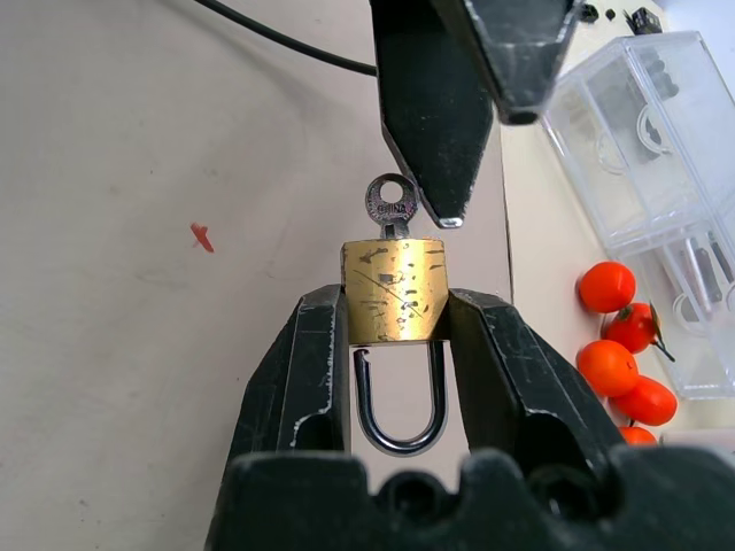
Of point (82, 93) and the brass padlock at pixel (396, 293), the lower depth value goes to the brass padlock at pixel (396, 293).
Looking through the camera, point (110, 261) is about 18.8 centimetres away.
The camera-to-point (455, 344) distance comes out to 10.0 centimetres.
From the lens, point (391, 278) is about 10.0 centimetres away.
